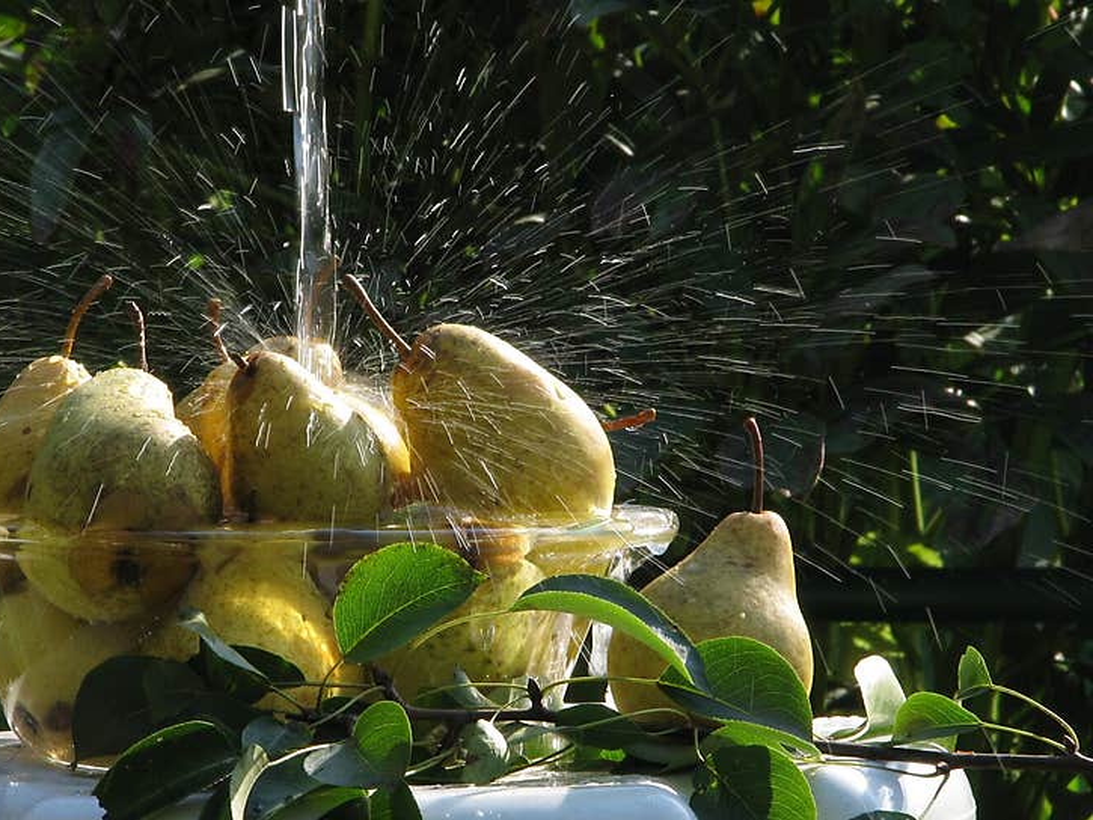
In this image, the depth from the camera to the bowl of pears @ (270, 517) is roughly 32.1 inches.
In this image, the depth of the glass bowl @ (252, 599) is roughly 31.8 inches.
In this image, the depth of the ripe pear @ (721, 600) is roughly 33.3 inches.
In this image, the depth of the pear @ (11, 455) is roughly 33.9 inches.
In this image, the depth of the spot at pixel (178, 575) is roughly 31.8 inches.
